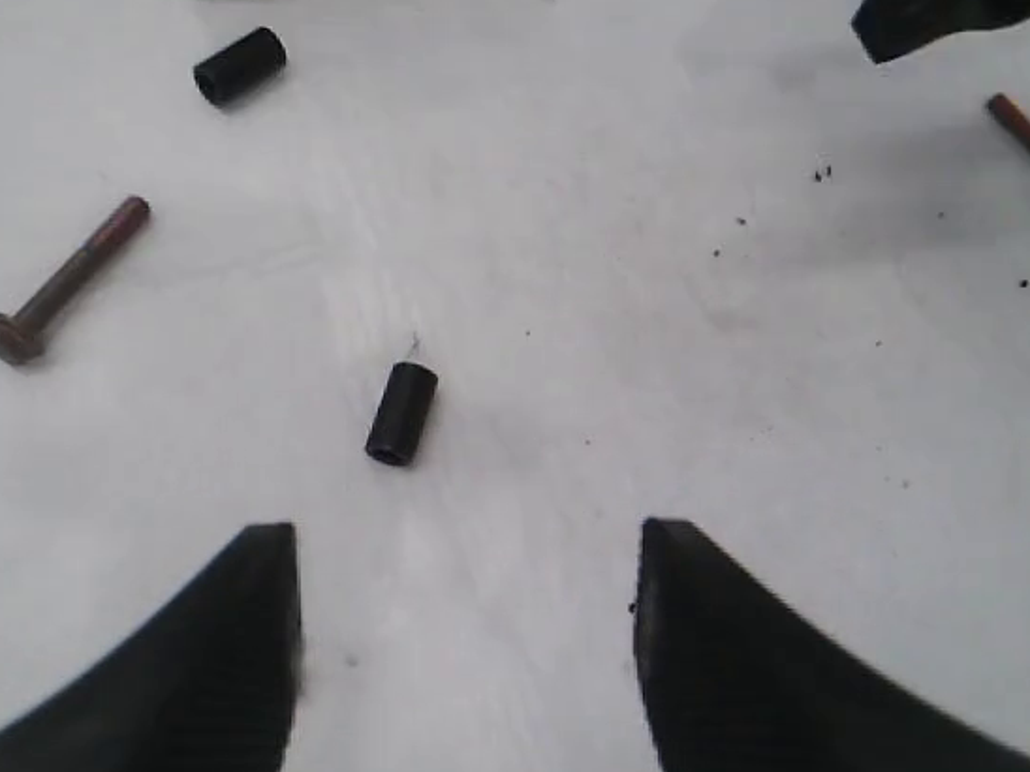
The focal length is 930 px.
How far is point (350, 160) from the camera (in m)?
0.369
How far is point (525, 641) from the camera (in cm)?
31.5
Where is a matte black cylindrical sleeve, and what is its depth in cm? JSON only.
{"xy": [393, 442], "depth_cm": 31.5}
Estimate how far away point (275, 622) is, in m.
0.105
